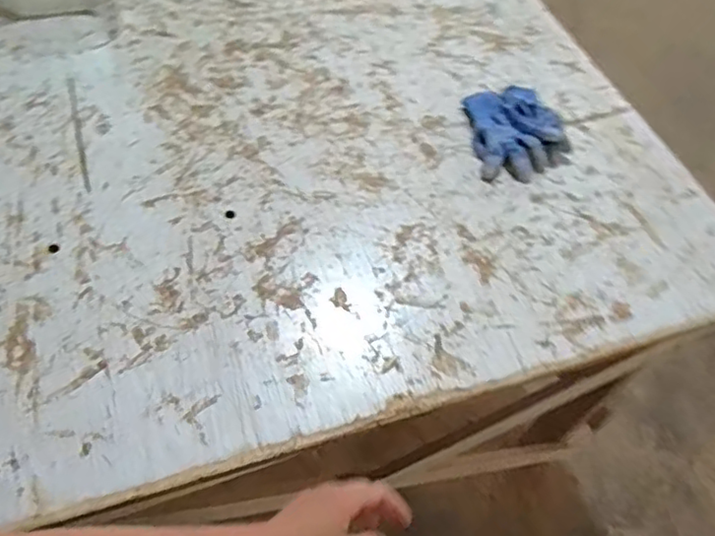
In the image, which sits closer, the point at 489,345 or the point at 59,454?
the point at 59,454

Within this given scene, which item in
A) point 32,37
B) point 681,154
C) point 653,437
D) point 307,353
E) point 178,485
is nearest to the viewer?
point 178,485

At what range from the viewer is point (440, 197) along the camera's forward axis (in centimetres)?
89.0

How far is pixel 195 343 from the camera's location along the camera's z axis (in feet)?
2.39

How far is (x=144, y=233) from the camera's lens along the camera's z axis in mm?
825

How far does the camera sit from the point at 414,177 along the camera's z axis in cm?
90.9

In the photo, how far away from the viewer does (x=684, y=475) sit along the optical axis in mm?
1504

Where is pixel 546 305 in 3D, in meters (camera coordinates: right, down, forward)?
(0.243, 0.049, 0.797)

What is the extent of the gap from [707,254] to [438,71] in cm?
52.3

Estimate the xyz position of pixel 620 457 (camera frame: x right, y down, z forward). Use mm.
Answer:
(647, 465, 1521)

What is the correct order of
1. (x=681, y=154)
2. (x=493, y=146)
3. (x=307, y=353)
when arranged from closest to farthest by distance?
(x=307, y=353)
(x=493, y=146)
(x=681, y=154)

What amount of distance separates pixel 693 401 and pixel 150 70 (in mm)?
1479

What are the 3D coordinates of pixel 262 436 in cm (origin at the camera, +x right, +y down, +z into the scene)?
(-10.2, 18.2, 66.7)

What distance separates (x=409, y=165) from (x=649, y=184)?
0.37 meters

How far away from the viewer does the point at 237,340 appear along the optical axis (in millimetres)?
732

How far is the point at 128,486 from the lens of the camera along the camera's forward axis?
0.63m

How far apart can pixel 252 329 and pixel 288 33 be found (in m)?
0.63

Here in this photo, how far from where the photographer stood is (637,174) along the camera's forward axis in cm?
95.4

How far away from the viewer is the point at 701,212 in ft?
3.00

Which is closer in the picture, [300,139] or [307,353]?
[307,353]

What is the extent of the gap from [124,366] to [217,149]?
369mm

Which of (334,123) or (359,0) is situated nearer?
(334,123)

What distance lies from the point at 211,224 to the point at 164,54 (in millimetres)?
409
